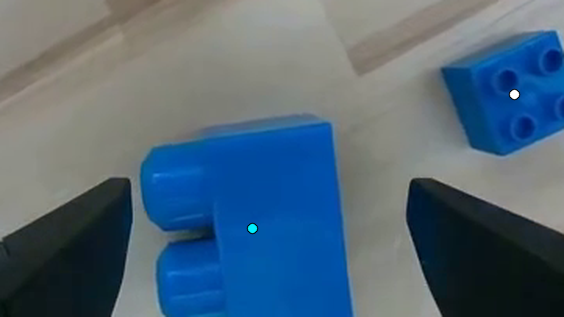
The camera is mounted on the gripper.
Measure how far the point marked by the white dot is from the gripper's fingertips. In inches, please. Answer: 3.8 inches
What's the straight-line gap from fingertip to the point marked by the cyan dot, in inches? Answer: 1.6 inches
